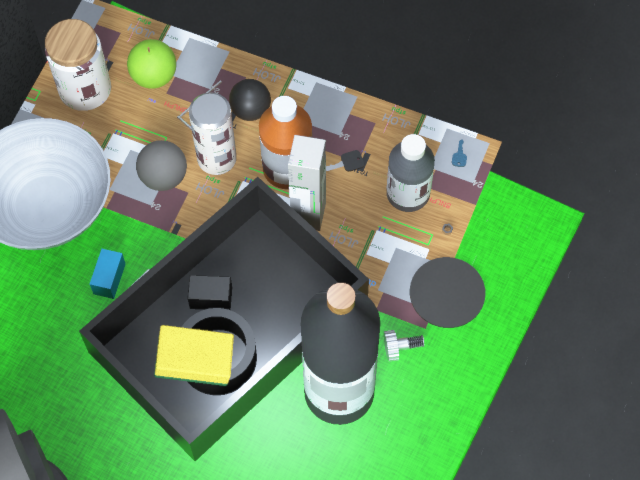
Does the jar measure less than 0.11 meters from side to side? Write 1 for yes and 0 for no.
=> 1
The block located at <107, 273> width in m? Number only.
=> 0.03
please estimate depth for the key located at <459, 156>
Report lengths in m. Number only.
=> 1.94
What would a ruler say the block located at <107, 273> is, lengthwise in m? Number only.
=> 0.06
